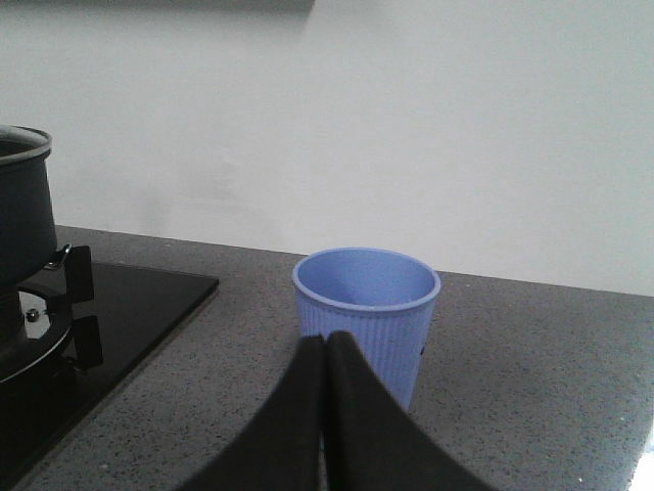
[request] I want to know how far point (152,418) is from point (464,323). In centimeters, please.
[reply] 27.8
[request] Is it point (494,453) or point (139,387) that's closer to the camera?
[reply] point (494,453)
[request] Distance from point (63,303) to point (494,453) in centimeters?
[reply] 35.1
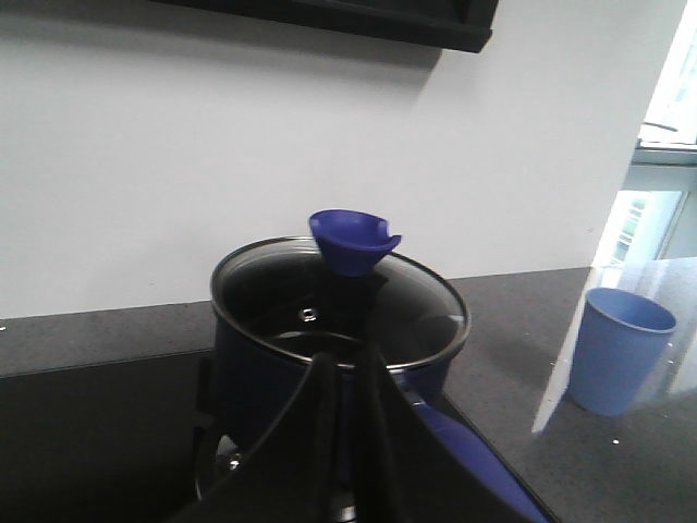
[request] I want to know how far point (267,126) is from point (509,210). In centimeters, please.
[reply] 38.4
[request] Is it point (178,141) or point (93,460) that's closer to the camera?
[reply] point (93,460)
[request] Distance from point (211,341) to point (178,141) in centimeters?
[reply] 20.1
